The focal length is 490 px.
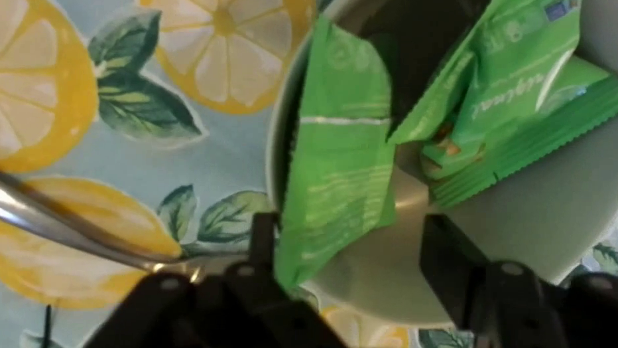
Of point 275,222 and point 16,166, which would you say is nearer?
point 275,222

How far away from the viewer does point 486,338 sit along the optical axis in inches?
4.27

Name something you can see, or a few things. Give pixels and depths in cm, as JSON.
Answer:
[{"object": "white bowl", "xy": [554, 212], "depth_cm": 20.8}]

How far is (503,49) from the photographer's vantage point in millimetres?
173

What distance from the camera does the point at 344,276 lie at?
0.20 meters

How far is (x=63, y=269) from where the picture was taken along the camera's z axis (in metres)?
0.21

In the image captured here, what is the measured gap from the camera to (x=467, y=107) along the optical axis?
7.17 inches

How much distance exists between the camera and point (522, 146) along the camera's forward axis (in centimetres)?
20.2

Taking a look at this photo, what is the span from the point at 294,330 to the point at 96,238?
14.8cm

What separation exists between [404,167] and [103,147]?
13.5cm

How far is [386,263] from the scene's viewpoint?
0.728 feet

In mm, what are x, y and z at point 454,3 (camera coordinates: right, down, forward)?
(59, -70, 208)

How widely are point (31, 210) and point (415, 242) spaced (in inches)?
6.77

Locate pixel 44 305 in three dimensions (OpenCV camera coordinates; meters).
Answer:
(-0.125, 0.062, 0.218)

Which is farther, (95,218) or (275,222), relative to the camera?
(95,218)

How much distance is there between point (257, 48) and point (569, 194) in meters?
0.14

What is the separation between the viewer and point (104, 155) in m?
0.20

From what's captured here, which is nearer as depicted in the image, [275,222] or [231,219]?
[275,222]
